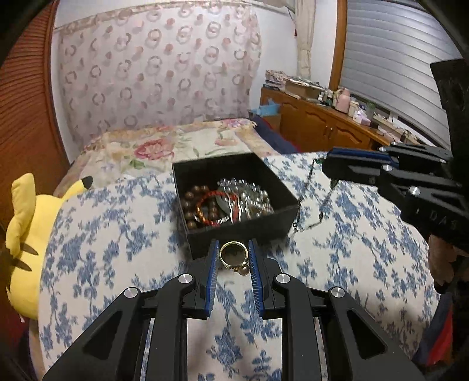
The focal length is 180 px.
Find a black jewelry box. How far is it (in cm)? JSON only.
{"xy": [207, 171], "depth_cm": 26.3}
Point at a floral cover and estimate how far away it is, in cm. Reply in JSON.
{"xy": [116, 237], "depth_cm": 20.2}
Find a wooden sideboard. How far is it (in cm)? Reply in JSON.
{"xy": [313, 127], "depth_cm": 144.9}
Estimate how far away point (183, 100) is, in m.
1.734
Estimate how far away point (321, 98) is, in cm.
148.3
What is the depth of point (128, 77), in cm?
128.6
